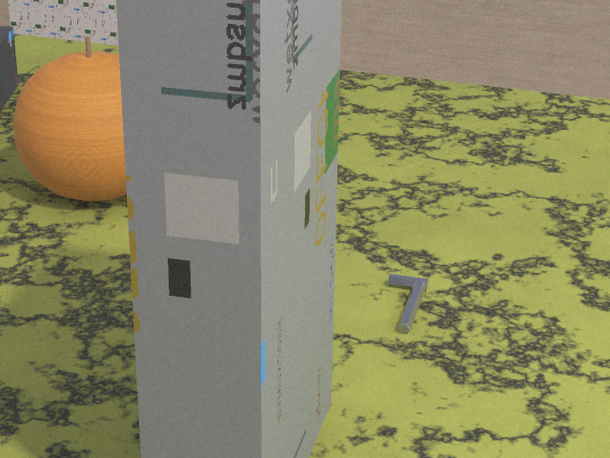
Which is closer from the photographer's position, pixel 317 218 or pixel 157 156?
pixel 157 156

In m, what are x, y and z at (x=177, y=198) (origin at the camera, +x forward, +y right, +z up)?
(0.331, -0.034, 0.008)

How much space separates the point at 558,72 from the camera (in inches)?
136.16

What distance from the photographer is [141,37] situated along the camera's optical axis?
31.3 centimetres

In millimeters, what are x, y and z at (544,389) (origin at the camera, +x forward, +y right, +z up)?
(477, 93, -62)

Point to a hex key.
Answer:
(413, 299)

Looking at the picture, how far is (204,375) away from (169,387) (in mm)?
12

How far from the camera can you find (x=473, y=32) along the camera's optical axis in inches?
149.17

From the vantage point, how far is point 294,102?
35.1 cm

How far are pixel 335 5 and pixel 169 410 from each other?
137 millimetres

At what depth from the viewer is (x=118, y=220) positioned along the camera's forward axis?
60.9cm

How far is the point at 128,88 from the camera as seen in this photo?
32.0 cm

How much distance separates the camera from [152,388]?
360 millimetres

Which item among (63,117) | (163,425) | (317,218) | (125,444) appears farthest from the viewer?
(63,117)

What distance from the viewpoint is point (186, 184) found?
0.33 meters

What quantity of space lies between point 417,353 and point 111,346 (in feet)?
0.41

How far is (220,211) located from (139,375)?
6.1cm

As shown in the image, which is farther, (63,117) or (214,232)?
(63,117)
